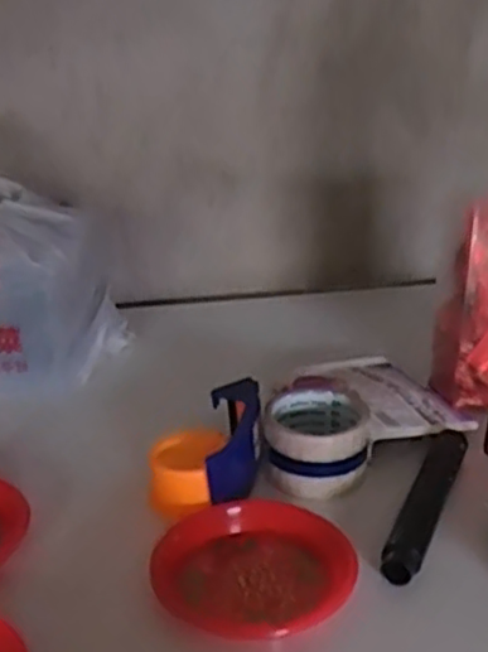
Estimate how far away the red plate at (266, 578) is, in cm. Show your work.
Edge pixels: (149, 569), (359, 569)
Physical size ~ 15.2 cm
Size in pixels = 359 - 149 = 210 px
Focal length ~ 820 px
Depth = focal length * physical size / size in pixels = 820 * 15.2 / 210 = 59.4 cm
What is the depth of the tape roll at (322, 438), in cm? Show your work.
Edge pixels: (316, 378), (316, 500)
Physical size ~ 10.5 cm
Size in pixels = 500 - 378 = 122 px
Depth = focal length * physical size / size in pixels = 820 * 10.5 / 122 = 70.6 cm
